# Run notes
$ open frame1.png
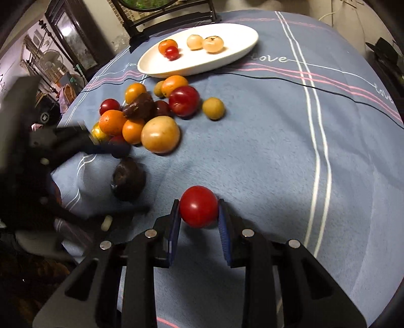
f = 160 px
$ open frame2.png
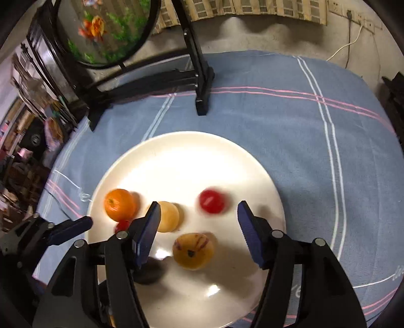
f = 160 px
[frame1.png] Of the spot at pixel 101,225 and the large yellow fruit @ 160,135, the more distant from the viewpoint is the large yellow fruit @ 160,135.
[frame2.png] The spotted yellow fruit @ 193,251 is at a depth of 13 cm.
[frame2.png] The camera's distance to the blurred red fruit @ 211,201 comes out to 16 cm.
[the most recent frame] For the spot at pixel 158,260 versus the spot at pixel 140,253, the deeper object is the spot at pixel 158,260.
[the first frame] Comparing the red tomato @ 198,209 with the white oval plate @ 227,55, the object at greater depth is the white oval plate.
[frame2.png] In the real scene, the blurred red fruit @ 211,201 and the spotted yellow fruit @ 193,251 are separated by 5 cm, point to point.
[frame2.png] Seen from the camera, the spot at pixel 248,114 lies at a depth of 23 cm.
